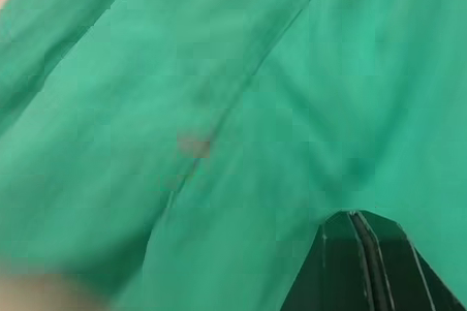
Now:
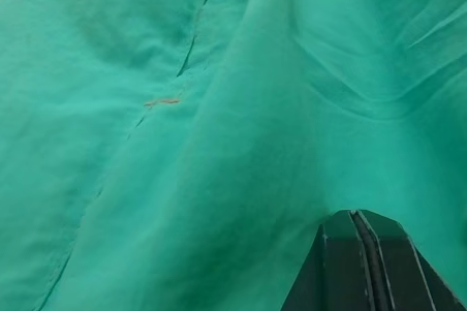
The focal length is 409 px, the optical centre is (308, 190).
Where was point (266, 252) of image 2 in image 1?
out of view
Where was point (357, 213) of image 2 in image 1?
on the gripper
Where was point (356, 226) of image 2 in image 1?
on the gripper
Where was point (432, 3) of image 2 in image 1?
out of view
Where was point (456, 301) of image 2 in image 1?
on the gripper
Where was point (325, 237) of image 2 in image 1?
on the gripper
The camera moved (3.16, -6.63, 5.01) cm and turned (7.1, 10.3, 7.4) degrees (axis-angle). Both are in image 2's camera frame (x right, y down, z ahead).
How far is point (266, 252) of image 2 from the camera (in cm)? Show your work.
In image 1: out of view, so can't triangulate
Depth ≈ 8.3 cm
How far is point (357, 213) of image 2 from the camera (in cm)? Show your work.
In image 1: it moves with the camera, so can't triangulate
Depth ≈ 8.1 cm
